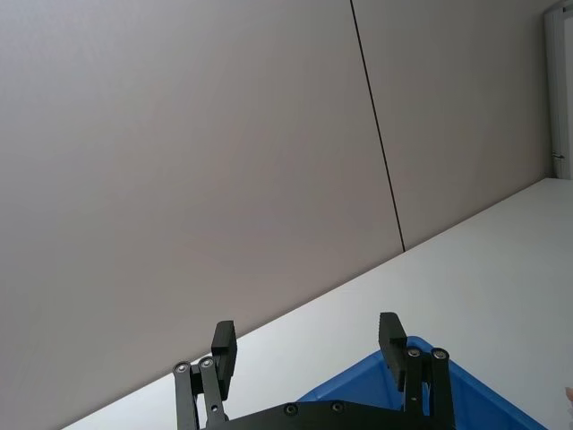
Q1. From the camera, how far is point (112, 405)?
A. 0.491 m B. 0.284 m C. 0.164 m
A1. A

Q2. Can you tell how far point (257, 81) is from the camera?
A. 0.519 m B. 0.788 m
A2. A

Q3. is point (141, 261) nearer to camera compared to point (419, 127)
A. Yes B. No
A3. A

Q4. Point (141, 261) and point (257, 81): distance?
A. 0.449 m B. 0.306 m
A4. B

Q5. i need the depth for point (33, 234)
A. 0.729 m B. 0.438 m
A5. B

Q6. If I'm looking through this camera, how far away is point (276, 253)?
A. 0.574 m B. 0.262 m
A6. A

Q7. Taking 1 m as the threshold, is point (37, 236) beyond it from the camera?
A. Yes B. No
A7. B

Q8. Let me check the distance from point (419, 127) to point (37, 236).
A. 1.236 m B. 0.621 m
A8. B

